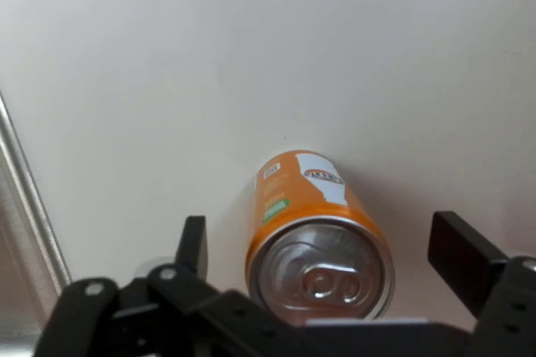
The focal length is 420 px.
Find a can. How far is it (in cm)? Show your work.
Pixel: (318, 254)
Endpoints: (250, 242), (378, 229)
Size in pixels = sqrt((378 - 250)**2 + (242 - 229)**2) = 129 px
True size ~ 4.6 cm
Depth = focal length * true size / size in pixels = 420 * 4.6 / 129 = 15.0 cm
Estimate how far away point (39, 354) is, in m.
0.087
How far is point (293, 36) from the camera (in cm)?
22.3
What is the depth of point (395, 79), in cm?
22.8
